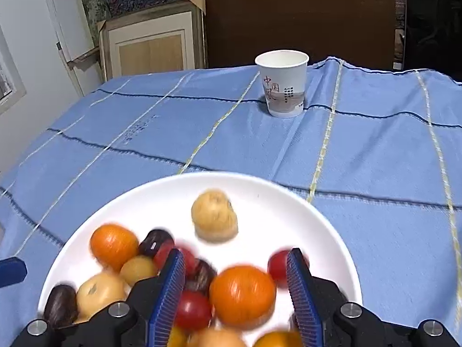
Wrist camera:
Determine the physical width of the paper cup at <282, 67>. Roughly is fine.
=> 6 centimeters
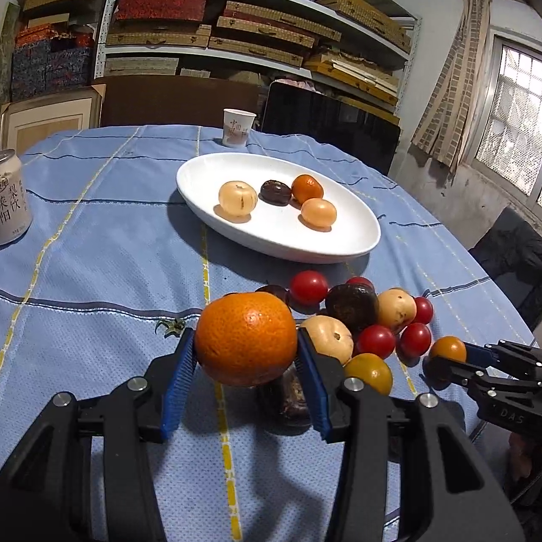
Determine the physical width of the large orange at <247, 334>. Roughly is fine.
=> 4 centimeters
